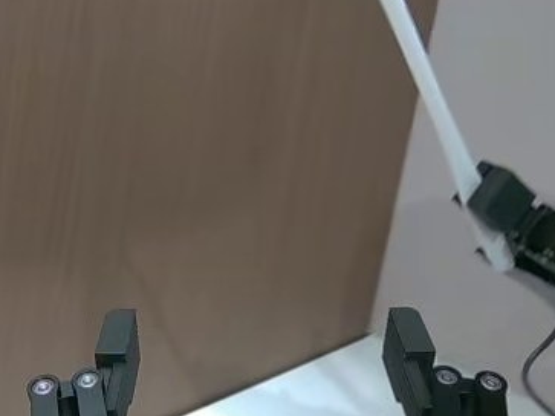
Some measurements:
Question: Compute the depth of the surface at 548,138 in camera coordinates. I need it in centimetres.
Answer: Somewhere near 74.6 centimetres.

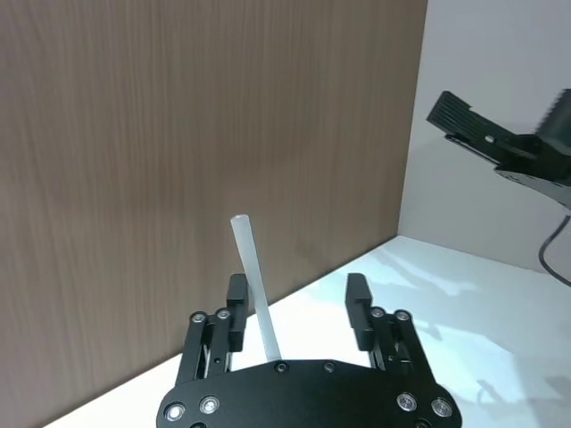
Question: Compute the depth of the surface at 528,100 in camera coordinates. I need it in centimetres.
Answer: Somewhere near 58.2 centimetres.

